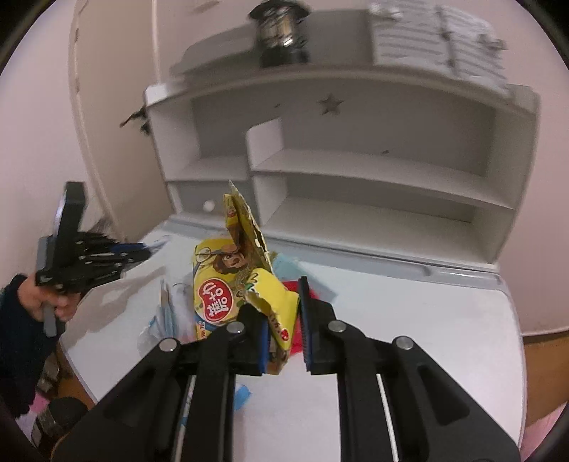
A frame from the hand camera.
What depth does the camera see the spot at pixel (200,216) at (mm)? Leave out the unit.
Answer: 482
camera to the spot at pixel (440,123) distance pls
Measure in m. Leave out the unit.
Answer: 0.306
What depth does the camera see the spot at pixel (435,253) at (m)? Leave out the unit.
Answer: 0.318
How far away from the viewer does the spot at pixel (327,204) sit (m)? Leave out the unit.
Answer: 0.477
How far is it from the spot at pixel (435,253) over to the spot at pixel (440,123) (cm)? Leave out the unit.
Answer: 25.1
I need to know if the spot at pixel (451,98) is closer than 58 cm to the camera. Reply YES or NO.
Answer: YES
